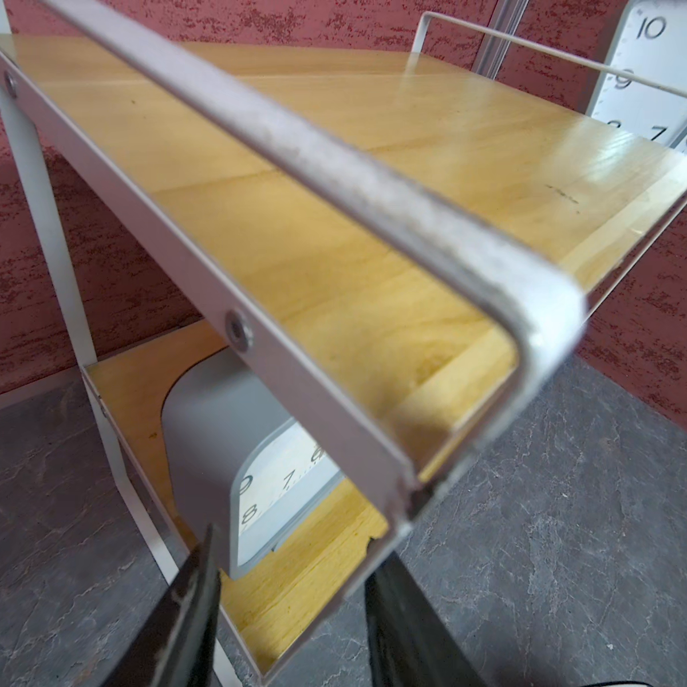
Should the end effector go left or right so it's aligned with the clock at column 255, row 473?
left
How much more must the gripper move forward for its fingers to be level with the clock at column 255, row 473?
about 1.7 in
